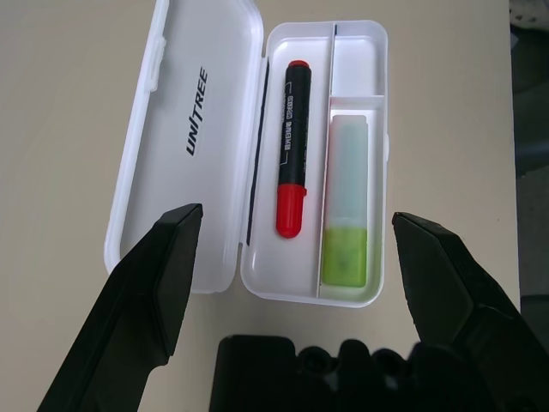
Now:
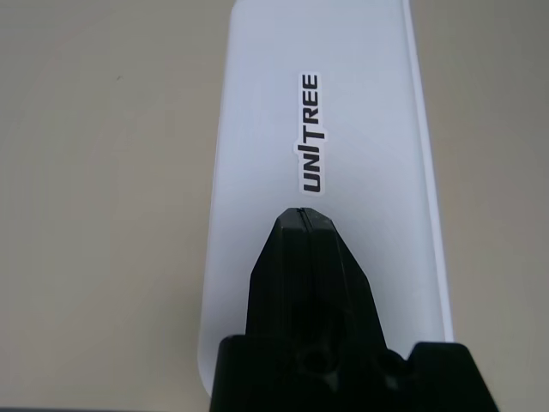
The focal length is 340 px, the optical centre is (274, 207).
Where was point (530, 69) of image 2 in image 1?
[453, 119]
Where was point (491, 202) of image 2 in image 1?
[417, 201]
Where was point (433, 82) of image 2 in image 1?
[394, 119]
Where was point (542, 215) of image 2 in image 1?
[443, 212]
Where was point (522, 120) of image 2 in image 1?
[443, 152]
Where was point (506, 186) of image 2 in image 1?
[426, 192]
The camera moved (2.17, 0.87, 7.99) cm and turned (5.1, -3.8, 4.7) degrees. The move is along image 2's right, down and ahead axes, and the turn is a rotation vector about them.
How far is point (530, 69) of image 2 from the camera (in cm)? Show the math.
In image 1: (453, 119)
Lens distortion: small
Without the rotation = (453, 119) rotated by (-5.1, 3.8, -4.7) degrees = (472, 133)
Disparity in y = 133 - 69 = 64 px
Pixels from centre = 133 - 207 = -74 px
Depth = (focal length × move down - pixels from centre × move ahead) / disparity = (340 × 0.87 - (-74) × 7.99) / 64 = (295.8 - (-591.26)) / 64 = 887.06 / 64 = 13.9 cm
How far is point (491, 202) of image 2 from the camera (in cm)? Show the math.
In image 1: (417, 201)
Lens distortion: small
Without the rotation = (417, 201) rotated by (-5.1, 3.8, -4.7) degrees = (445, 219)
Disparity in x = 445 - 491 = -46 px
Pixels from centre = 445 - 274 = 171 px
Depth = (focal length × move right - pixels from centre × move ahead) / disparity = (340 × 2.17 - 171 × 7.99) / (-46) = (737.8 - 1366.29) / (-46) = -628.49 / (-46) = 13.7 cm
